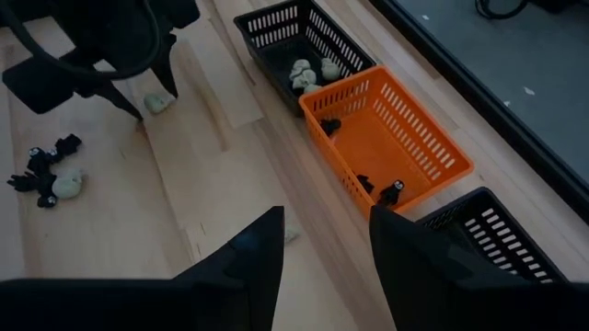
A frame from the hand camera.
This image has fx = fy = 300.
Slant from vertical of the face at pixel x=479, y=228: 9 degrees
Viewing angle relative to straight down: 29 degrees
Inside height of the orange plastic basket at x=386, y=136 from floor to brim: 5.6 cm
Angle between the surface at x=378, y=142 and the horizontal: 1 degree
